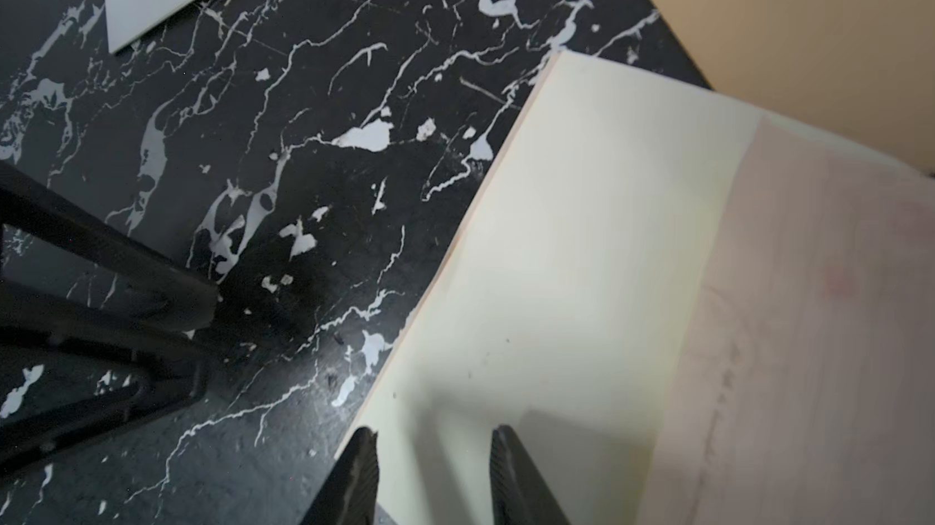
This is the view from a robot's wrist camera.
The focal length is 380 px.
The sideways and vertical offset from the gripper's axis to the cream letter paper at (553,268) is 35 millimetres to the right and 28 millimetres up.
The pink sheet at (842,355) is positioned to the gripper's right.
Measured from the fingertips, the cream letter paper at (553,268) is 56 millimetres away.
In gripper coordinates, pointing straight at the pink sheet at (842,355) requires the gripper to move up.
